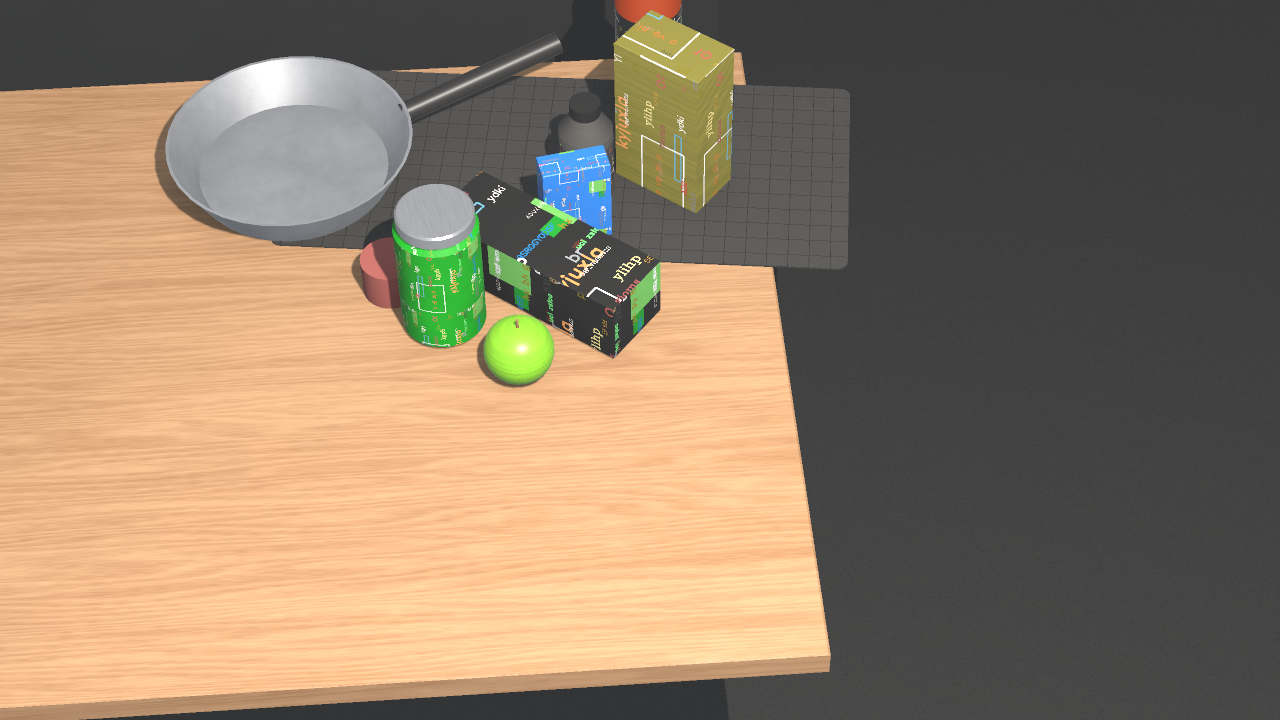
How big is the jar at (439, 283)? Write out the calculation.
Actual size ~ 15.5 cm
Endpoints: (432, 184), (445, 346)
Size in pixels = sqrt((445 - 432)**2 + (346 - 184)**2) = 163 px
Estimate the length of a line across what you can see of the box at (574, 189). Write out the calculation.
Actual size ~ 7.0 cm
Endpoints: (538, 191), (610, 189)
Size in pixels = sqrt((610 - 538)**2 + (191 - 189)**2) = 72 px
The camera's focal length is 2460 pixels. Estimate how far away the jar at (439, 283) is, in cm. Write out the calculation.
Depth = focal length * actual size / size in pixels = 2460 * 15.5 / 163 = 233.9 cm
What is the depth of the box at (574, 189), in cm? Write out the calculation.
Depth = focal length * actual size / size in pixels = 2460 * 7.0 / 72 = 239.2 cm
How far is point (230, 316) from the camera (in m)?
2.31
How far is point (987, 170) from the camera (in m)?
3.59
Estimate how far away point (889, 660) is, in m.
3.02
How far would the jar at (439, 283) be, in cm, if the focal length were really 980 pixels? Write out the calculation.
Depth = focal length * actual size / size in pixels = 980 * 15.5 / 163 = 93.2 cm
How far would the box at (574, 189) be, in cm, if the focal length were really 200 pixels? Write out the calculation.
Depth = focal length * actual size / size in pixels = 200 * 7.0 / 72 = 19.4 cm
